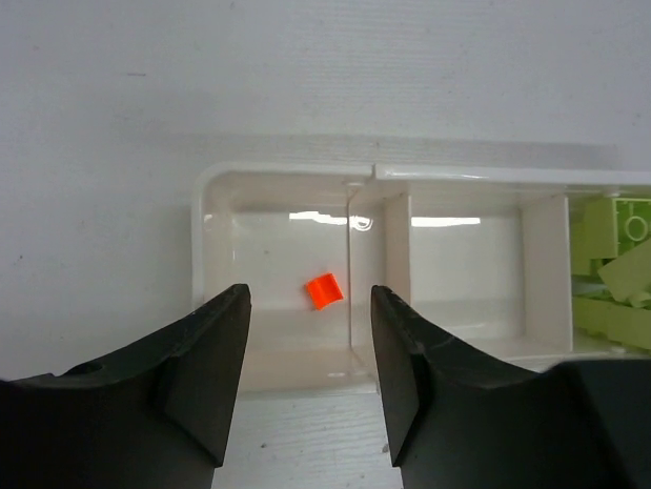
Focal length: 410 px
Query: Which one is less deep in the scene, pixel [471, 32] or pixel [210, 382]?
Result: pixel [210, 382]
Query: Which one is less deep in the scene, pixel [648, 343] or pixel [412, 163]?
Result: pixel [648, 343]
Query: Which one is less deep in the scene, pixel [205, 306] or pixel [412, 122]?
Result: pixel [205, 306]
Query: Say the depth of pixel [428, 140]. Give it in m. Leave out the unit.
Result: 0.247
Query: How much is the distance from pixel [210, 382] to pixel [412, 163] in m? Leave out the unit.
Result: 0.184
